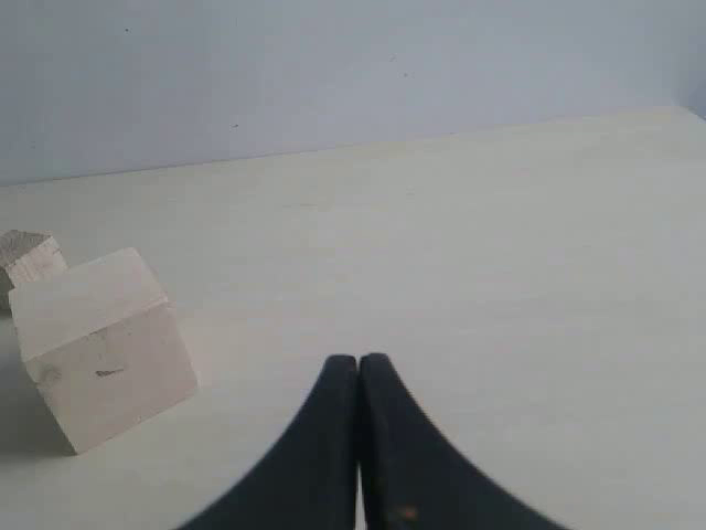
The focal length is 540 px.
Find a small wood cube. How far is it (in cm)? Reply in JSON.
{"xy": [106, 361], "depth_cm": 31.4}
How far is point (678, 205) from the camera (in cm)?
50.5
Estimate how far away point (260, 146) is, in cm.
68.2
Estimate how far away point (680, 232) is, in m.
0.47
